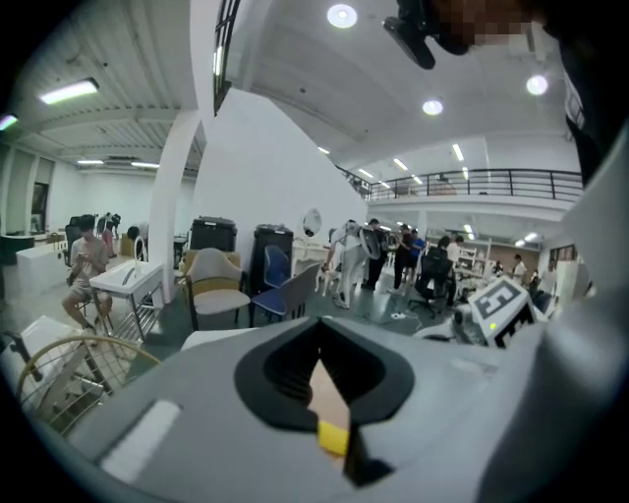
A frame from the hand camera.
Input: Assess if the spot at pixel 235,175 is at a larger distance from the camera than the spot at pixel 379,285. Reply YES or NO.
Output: NO.
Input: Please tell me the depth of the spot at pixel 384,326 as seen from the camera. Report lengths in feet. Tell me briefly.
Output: I'd say 5.6 feet.
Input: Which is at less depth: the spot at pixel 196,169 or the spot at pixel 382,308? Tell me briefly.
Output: The spot at pixel 382,308, it seems.
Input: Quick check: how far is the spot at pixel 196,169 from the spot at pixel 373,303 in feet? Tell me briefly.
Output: Estimated: 18.9 feet.
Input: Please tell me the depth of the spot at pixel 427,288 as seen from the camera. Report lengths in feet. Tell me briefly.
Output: Roughly 6.9 feet from the viewpoint.
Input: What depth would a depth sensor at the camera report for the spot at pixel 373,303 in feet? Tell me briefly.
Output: Estimated at 8.1 feet.
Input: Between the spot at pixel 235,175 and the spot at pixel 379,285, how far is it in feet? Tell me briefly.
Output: Looks like 13.0 feet.
